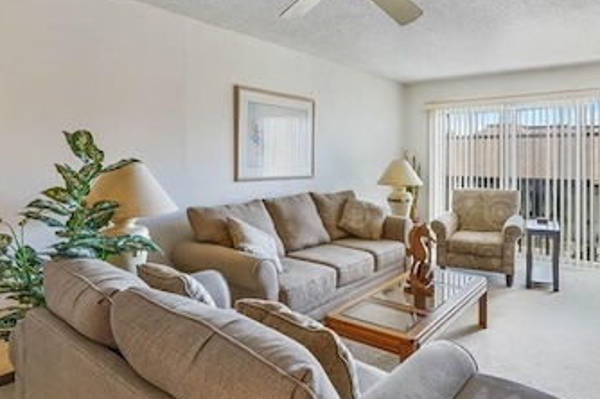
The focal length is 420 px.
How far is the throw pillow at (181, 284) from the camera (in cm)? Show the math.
Edge pixels: (135, 272), (212, 296)
Physical span ~ 30.3 cm
Span in the image = sqrt((212 - 135)**2 + (296 - 272)**2) = 81 px
Depth = focal length * physical span / span in the image = 420 * 30.3 / 81 = 157.1 cm
